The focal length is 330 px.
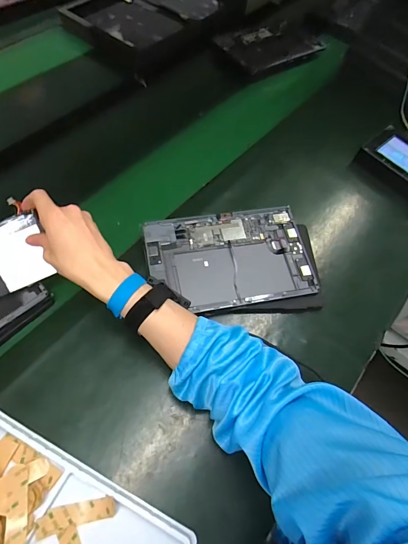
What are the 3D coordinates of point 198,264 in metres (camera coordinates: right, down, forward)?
(-0.008, -0.013, 0.530)

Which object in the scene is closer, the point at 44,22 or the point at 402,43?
the point at 402,43

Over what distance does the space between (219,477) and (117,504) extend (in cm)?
12.0

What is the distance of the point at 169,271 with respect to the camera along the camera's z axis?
51.5 cm

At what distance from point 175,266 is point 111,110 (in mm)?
426

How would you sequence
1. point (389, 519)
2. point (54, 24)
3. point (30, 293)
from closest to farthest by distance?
point (389, 519) < point (30, 293) < point (54, 24)

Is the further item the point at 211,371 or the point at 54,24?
the point at 54,24

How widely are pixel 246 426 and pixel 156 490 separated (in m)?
0.150

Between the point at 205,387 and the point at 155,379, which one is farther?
the point at 155,379

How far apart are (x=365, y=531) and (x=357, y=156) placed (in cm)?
65.7

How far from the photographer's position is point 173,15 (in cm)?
95.0

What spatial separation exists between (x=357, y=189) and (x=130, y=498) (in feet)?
2.192

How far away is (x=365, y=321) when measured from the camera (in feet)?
1.653

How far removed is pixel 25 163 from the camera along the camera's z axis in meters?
0.628

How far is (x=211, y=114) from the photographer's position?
2.372 ft

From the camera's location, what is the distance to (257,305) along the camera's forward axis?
50.3cm

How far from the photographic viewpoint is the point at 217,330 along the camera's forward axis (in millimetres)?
382

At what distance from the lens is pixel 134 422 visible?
0.425 meters

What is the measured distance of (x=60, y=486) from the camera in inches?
14.77

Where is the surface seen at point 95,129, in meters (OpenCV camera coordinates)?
(-0.223, -0.294, 0.684)

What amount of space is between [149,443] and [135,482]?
43mm

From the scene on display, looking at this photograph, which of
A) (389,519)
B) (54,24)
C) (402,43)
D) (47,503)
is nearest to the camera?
(389,519)

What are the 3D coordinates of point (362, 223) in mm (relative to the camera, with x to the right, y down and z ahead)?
(312, -95, 653)
